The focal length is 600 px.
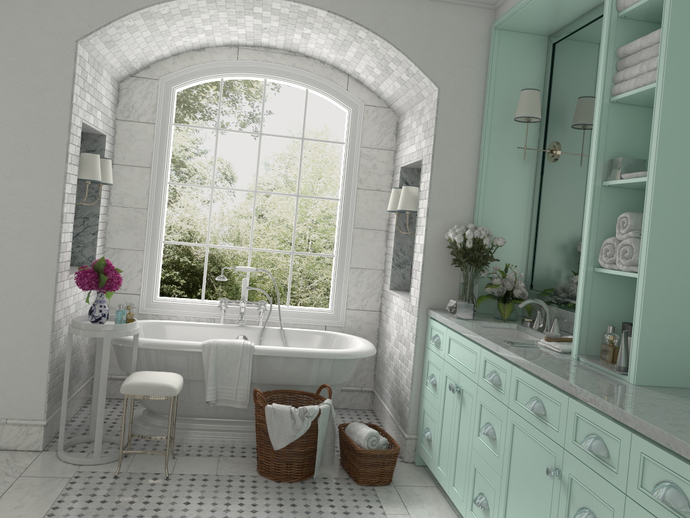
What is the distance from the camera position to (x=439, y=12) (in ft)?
14.2

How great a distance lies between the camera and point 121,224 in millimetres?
5195

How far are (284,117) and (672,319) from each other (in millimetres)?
8670

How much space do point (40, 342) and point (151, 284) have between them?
1338 mm

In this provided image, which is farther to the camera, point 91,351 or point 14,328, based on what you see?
point 91,351

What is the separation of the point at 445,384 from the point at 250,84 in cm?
773

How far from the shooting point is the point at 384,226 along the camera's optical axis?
5546mm

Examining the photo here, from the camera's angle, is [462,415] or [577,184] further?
[577,184]

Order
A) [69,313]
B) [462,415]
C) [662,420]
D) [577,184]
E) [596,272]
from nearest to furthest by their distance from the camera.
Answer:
[662,420]
[596,272]
[462,415]
[577,184]
[69,313]

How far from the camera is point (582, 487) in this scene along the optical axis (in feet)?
7.43

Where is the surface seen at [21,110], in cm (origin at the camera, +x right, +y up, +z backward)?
(-213, 81, -393)

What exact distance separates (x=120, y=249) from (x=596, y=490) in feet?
13.9

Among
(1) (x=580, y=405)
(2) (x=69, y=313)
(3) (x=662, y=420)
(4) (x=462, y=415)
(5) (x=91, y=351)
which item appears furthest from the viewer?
(5) (x=91, y=351)

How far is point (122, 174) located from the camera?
5.19 meters

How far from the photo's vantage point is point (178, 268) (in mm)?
10236

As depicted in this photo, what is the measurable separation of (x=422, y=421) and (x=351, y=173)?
2.31 meters

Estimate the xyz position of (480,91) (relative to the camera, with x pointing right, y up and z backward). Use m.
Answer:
(1.00, 1.05, -4.39)

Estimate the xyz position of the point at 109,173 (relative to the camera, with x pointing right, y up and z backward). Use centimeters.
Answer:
(-186, 47, -471)

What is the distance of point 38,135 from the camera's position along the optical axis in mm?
3946

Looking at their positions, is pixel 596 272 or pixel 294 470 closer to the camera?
pixel 596 272

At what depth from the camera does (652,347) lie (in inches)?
96.4

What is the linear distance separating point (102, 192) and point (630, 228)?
158 inches

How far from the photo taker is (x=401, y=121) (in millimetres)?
5421
